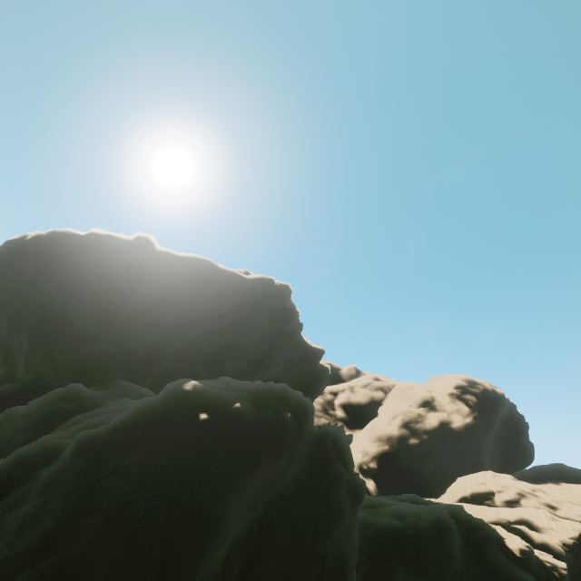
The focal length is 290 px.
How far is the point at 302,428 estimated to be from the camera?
1531 cm

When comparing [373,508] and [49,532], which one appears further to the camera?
[373,508]

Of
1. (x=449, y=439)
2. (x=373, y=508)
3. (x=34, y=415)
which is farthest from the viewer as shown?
(x=449, y=439)

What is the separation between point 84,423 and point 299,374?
3686 cm

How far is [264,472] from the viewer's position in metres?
13.1

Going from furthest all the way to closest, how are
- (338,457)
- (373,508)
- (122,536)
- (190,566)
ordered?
(373,508) > (338,457) > (190,566) > (122,536)

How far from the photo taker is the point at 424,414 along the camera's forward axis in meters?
73.8

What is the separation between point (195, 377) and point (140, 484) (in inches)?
780

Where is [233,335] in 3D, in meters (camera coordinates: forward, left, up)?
(32.22, 6.29, -4.98)

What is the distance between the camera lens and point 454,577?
1630 centimetres

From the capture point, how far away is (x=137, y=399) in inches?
769

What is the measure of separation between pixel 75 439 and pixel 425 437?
247 ft

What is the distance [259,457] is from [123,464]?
5043mm

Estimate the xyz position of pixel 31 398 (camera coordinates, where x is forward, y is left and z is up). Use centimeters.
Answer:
(2502, 2232, -926)

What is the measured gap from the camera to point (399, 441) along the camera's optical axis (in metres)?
69.7

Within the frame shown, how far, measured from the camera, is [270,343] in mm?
37625

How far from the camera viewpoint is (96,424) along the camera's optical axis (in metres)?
14.0

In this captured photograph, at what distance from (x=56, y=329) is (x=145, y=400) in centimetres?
2077

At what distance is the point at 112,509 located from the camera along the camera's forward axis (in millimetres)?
9148

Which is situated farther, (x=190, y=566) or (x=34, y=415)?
(x=34, y=415)

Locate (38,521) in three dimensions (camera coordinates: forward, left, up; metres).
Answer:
(8.50, 7.37, -6.76)

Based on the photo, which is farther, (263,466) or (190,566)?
(263,466)

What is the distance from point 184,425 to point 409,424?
74183mm
